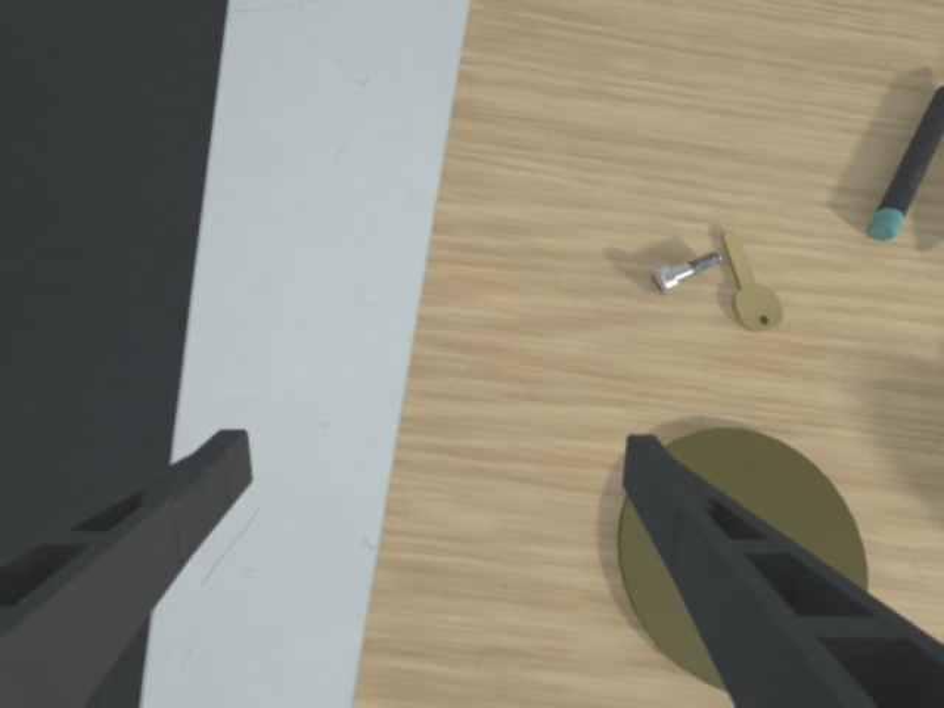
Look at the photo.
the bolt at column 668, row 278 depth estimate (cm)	21.3
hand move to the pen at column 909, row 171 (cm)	20.3 to the right, 6.9 up, 14.4 forward
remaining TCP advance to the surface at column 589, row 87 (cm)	17.0
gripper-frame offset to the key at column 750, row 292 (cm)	12.3 to the right, 1.9 up, 11.4 forward
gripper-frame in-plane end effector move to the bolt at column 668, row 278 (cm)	8.6 to the right, 2.6 up
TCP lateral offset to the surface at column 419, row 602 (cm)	1.0 to the left
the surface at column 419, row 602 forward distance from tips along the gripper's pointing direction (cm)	4.6
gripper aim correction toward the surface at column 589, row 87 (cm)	6.3 to the right, 10.9 up
